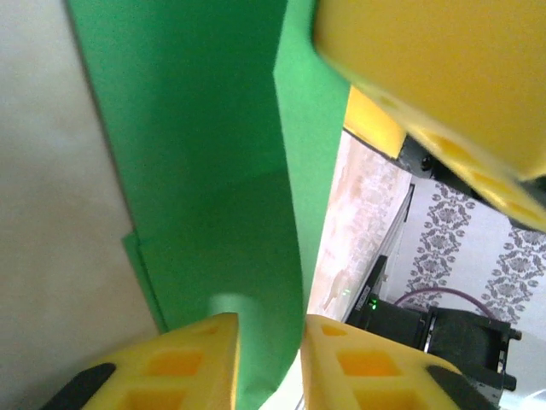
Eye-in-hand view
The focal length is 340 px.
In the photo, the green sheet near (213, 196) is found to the left of the gripper.
